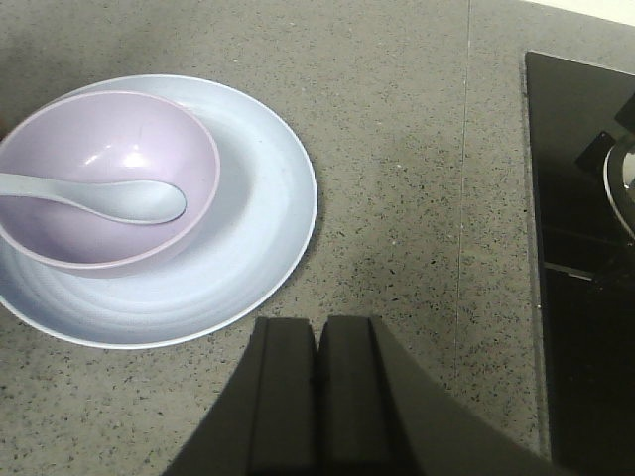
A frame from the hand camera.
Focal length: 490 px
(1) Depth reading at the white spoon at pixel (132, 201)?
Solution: 34.2 cm.
